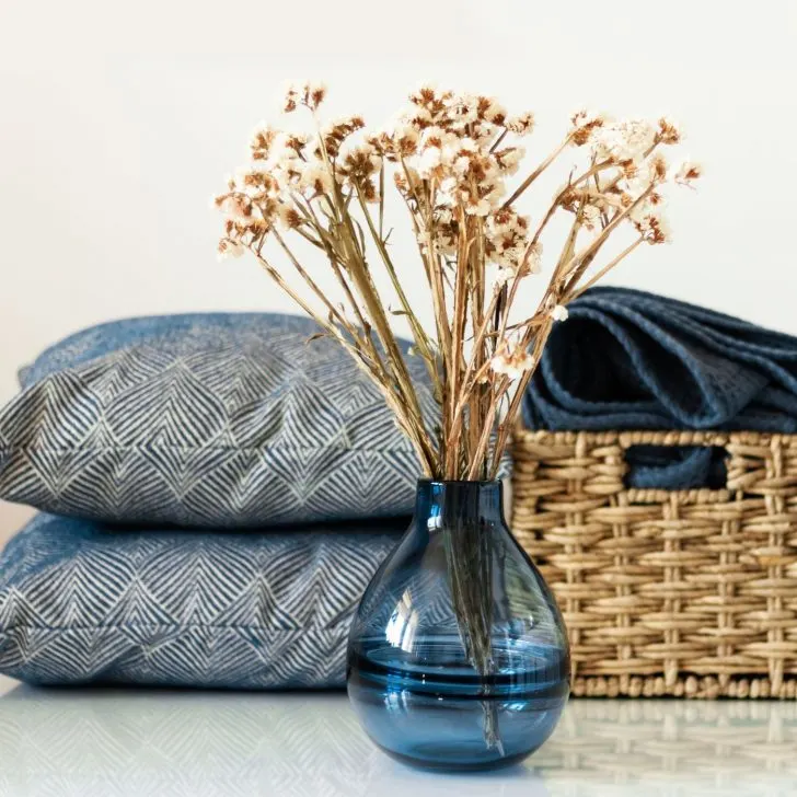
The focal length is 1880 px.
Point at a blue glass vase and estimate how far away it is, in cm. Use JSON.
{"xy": [458, 639], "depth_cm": 130.6}
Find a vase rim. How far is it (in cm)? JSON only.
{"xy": [460, 481], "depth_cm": 133.2}
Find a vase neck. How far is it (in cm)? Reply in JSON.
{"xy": [458, 503], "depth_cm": 132.9}
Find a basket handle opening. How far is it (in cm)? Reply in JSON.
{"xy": [677, 466], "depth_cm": 159.2}
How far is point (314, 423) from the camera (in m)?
1.60
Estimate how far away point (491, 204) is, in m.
1.29
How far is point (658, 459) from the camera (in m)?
1.61
